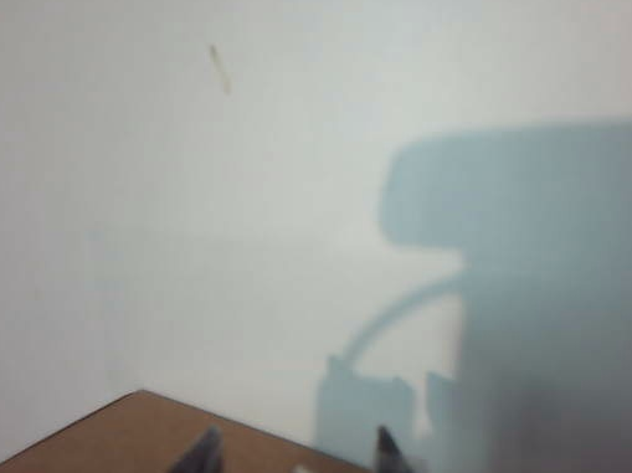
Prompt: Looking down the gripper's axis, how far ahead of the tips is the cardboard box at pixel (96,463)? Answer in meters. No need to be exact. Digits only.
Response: 0.04

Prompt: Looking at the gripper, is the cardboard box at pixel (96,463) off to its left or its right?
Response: left

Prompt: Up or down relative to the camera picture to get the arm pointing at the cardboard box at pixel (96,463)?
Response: down

